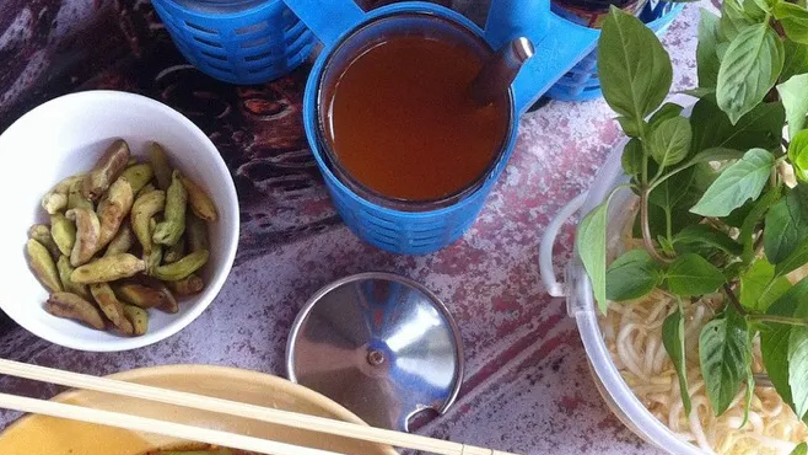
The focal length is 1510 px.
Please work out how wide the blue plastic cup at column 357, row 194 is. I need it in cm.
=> Maybe 7.4 centimetres.
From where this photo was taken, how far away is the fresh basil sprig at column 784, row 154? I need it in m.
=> 0.483 metres.
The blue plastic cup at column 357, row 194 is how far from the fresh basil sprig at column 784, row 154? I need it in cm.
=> Looks like 14.8 centimetres.
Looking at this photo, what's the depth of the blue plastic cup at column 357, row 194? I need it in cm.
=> That's 53.2 centimetres.
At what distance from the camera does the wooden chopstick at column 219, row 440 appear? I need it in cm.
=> Close to 52.4 centimetres.
